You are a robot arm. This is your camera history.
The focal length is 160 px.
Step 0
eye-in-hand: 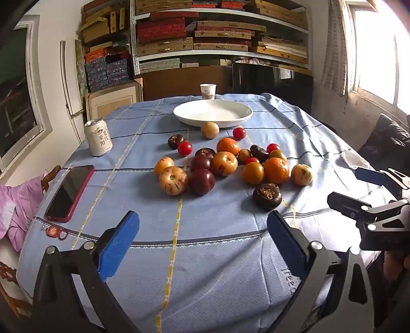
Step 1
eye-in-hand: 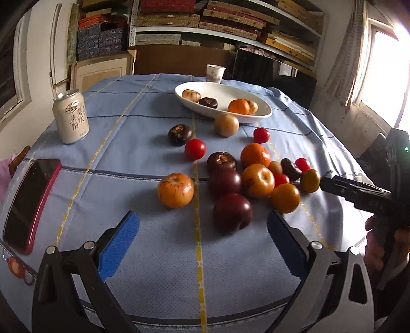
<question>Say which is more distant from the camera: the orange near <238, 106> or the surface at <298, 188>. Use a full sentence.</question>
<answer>Of the orange near <238, 106> and the surface at <298, 188>, the one farther from the camera is the orange near <238, 106>.</answer>
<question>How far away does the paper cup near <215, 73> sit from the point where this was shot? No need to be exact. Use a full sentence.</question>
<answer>The depth of the paper cup near <215, 73> is 50 centimeters.</answer>
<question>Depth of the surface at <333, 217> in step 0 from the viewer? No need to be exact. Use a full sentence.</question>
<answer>The surface at <333, 217> in step 0 has a depth from the camera of 17 centimeters.</answer>
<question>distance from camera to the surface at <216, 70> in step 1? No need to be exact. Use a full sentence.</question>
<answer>The distance between the lens and the surface at <216, 70> in step 1 is 49 centimeters.</answer>
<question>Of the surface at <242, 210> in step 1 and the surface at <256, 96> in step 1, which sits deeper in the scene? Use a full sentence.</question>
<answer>Depth comparison of the surface at <242, 210> in step 1 and the surface at <256, 96> in step 1: the farther is the surface at <256, 96> in step 1.</answer>
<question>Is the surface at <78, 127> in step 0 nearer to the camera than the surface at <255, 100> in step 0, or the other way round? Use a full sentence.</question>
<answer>When the surface at <255, 100> in step 0 and the surface at <78, 127> in step 0 are compared by distance to the camera, the closer is the surface at <255, 100> in step 0.</answer>
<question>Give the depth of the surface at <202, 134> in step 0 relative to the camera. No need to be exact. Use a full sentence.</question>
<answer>The surface at <202, 134> in step 0 appears at a camera distance of 38 centimeters.</answer>
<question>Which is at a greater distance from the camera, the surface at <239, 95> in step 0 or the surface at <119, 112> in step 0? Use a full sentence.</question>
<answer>Seen from the camera, of the surface at <239, 95> in step 0 and the surface at <119, 112> in step 0 the further one is the surface at <239, 95> in step 0.</answer>
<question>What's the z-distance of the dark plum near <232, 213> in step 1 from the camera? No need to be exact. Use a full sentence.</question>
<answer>The dark plum near <232, 213> in step 1 lies at roughly 14 centimeters from the camera.</answer>
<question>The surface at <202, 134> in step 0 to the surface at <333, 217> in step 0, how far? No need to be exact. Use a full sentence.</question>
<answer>The vector from the surface at <202, 134> in step 0 to the surface at <333, 217> in step 0 has a length of 33 centimeters.</answer>
